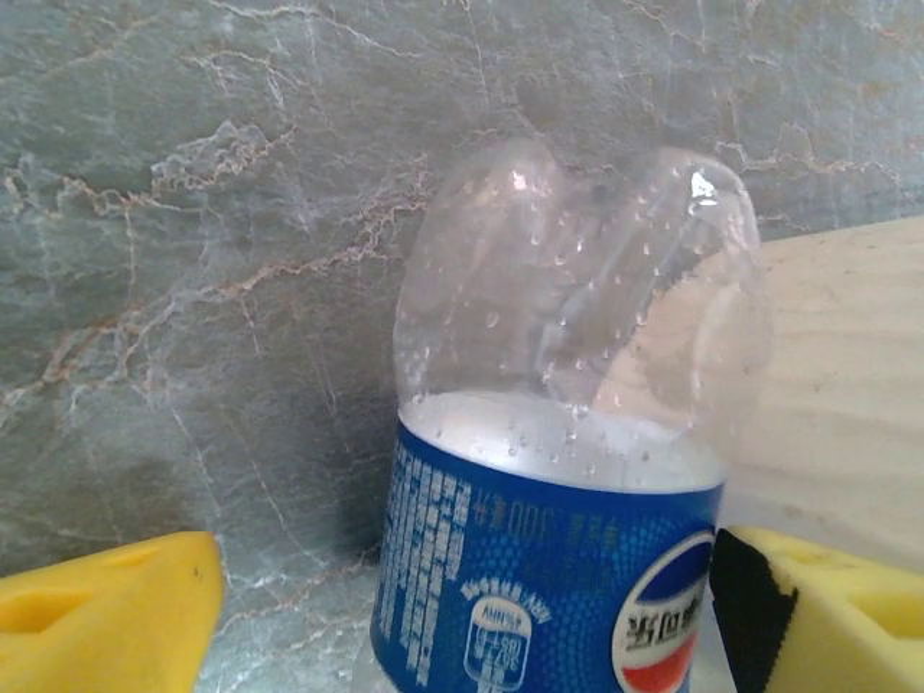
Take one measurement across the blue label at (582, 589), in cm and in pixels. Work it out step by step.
True size ≈ 5.0 cm
Edge pixels: (383, 556), (697, 609)
Apparent size = sqrt((697 - 383)^2 + (609 - 556)^2) = 318 px
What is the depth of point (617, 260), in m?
0.149
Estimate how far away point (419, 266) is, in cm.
12.3
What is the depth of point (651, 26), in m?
0.171
